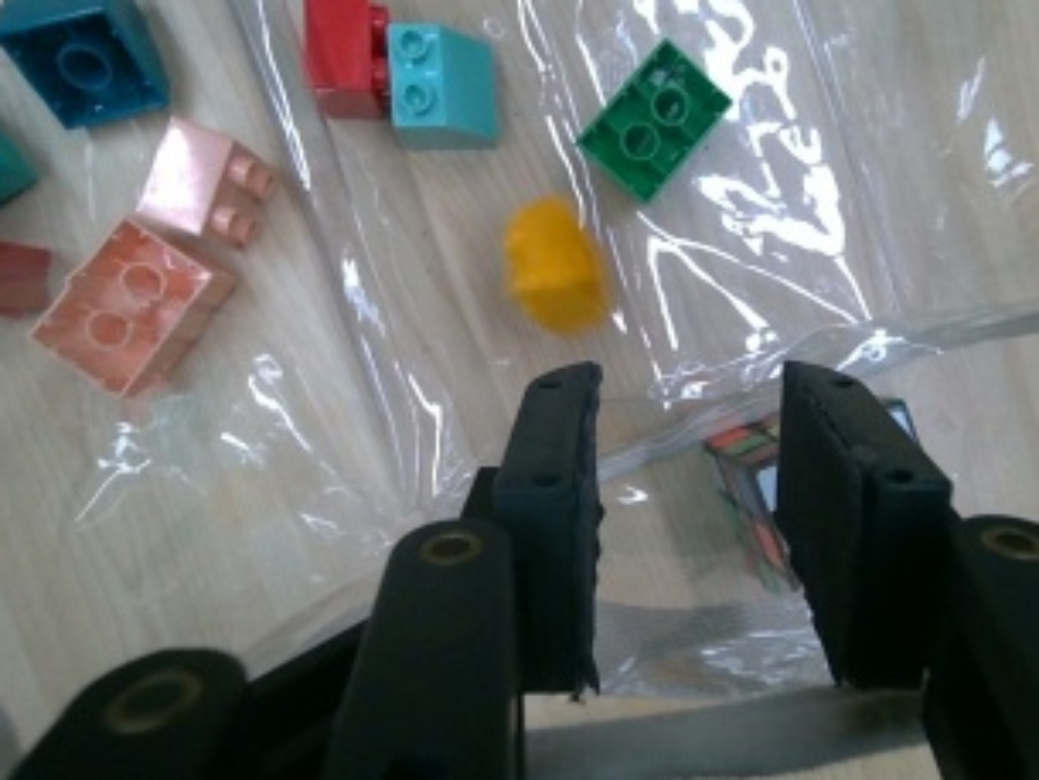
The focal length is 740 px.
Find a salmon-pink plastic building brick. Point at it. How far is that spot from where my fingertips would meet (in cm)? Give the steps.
Where the fingertips would meet: pixel (687, 415), depth ≈ 11.2 cm
Salmon-pink plastic building brick: pixel (120, 328), depth ≈ 22.5 cm
Ahead = object depth − fingertip depth = 22.5 − 11.2 = 11.3 cm
Right of the fingertips ≈ -16.4 cm
Down from the fingertips ≈ -2.0 cm
Total distance = √(ahead² + right² + down²) = √(11.3² + (-16.4)² + (-2.0)²) = 20.0 cm
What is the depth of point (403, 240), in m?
0.258
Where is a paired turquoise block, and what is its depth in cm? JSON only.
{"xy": [441, 59], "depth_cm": 22.7}
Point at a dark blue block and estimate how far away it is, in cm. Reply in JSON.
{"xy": [69, 28], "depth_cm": 21.8}
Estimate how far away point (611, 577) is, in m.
0.276
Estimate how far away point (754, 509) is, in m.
0.239
